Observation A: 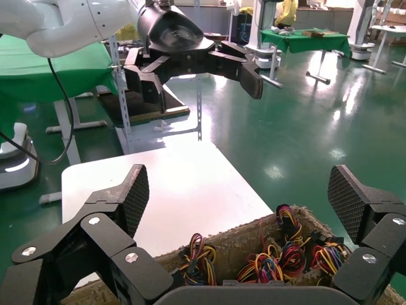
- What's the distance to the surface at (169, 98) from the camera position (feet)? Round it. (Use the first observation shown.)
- 7 ft.
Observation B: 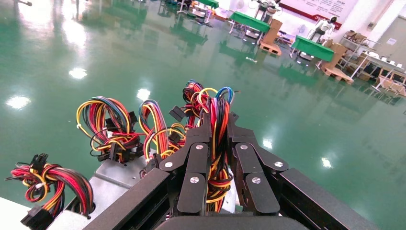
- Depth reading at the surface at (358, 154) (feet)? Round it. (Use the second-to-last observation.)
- 7 ft.
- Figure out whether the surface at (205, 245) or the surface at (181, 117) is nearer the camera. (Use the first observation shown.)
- The surface at (205, 245).
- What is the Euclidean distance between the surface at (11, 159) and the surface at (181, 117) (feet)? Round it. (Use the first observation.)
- 3 ft.
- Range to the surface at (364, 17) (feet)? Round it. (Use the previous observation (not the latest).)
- 14 ft.
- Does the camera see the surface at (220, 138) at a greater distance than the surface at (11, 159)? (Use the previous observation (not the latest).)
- Yes.
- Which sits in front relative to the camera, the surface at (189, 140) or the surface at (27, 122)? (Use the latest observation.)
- The surface at (189, 140).
